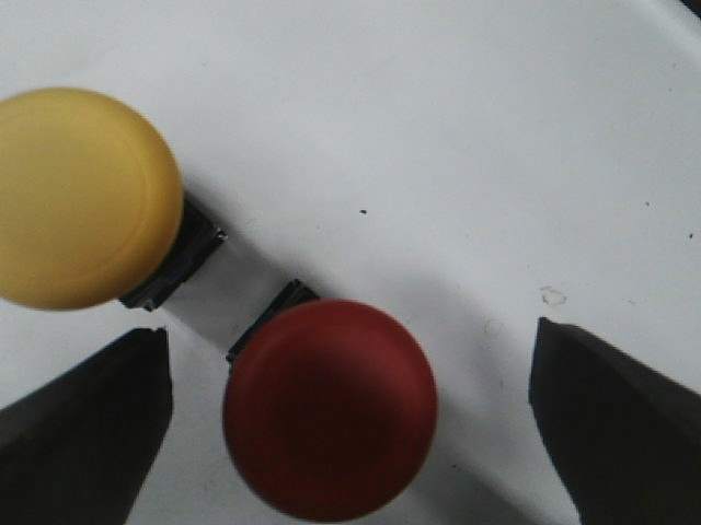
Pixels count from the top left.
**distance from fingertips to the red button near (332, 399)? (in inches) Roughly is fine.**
1in.

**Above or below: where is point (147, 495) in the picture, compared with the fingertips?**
Below.

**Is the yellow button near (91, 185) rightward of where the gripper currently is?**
No.

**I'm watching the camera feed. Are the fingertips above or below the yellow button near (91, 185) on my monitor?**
Below.

